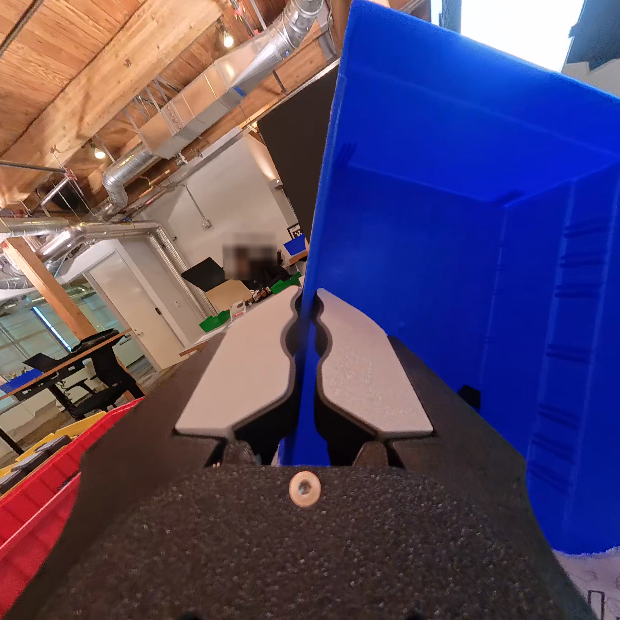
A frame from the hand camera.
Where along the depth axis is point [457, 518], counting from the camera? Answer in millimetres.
46 millimeters.
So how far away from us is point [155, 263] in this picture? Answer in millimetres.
4961 millimeters.
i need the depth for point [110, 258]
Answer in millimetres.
4754 millimeters.
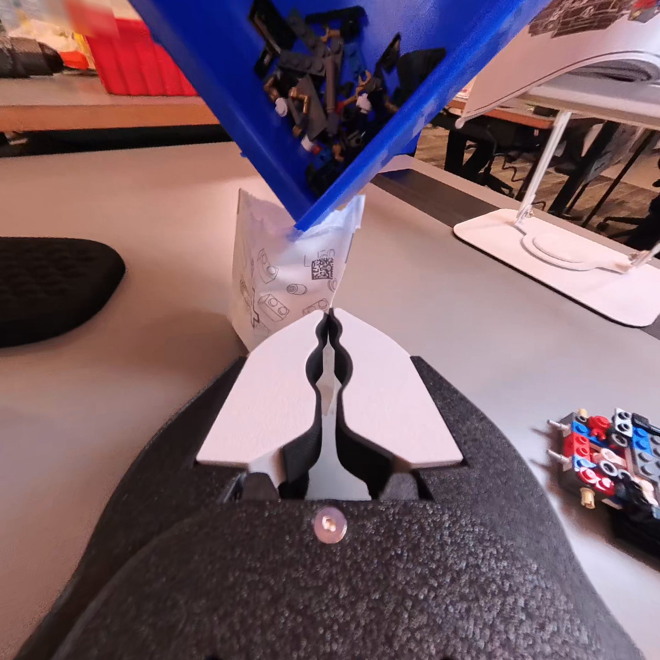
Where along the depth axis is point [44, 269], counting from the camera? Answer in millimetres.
230 millimeters.
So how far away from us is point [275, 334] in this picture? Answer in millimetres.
107 millimeters.
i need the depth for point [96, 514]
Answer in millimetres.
135 millimeters.
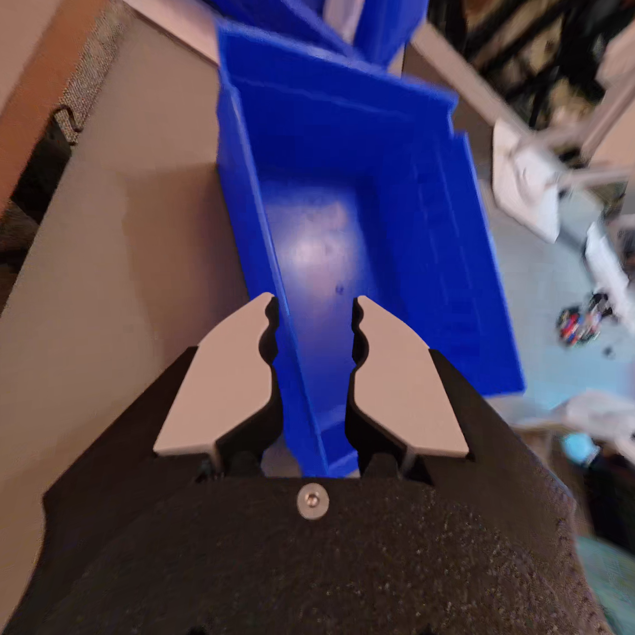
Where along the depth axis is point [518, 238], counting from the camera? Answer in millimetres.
474 millimeters.
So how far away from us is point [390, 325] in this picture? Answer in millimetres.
104 millimeters.
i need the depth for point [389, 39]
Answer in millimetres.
259 millimeters.
